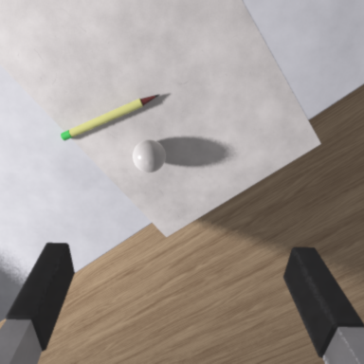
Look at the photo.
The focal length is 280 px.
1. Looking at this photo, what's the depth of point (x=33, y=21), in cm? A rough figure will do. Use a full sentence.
The z-distance from the camera to point (x=33, y=21) is 31 centimetres.
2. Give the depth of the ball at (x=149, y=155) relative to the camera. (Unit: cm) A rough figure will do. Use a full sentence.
The camera is separated from the ball at (x=149, y=155) by 34 centimetres.
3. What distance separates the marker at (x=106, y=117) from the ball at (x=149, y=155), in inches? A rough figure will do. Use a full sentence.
The marker at (x=106, y=117) and the ball at (x=149, y=155) sit about 3 inches from each other.
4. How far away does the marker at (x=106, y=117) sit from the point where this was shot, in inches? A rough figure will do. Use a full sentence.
Looking through the camera, the marker at (x=106, y=117) is about 14 inches away.
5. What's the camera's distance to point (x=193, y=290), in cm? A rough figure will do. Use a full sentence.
The distance between the lens and point (x=193, y=290) is 152 centimetres.
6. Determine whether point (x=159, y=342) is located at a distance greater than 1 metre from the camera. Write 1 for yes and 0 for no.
1
